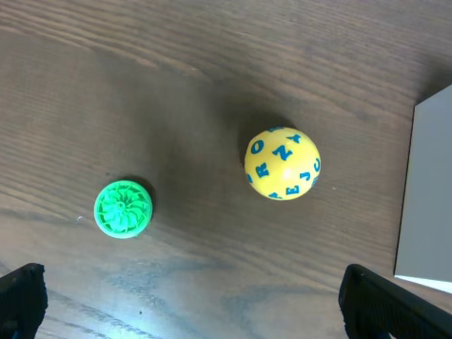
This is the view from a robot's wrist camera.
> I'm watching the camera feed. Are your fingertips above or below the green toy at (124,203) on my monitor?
The fingertips appear below the green toy at (124,203) in the picture.
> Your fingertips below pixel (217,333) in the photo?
No.
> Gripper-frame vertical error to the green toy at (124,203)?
Go 7.3 centimeters down.
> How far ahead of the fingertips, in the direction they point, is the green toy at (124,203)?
Looks like 16.3 centimeters.
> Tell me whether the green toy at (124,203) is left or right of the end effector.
For the green toy at (124,203), it's left.
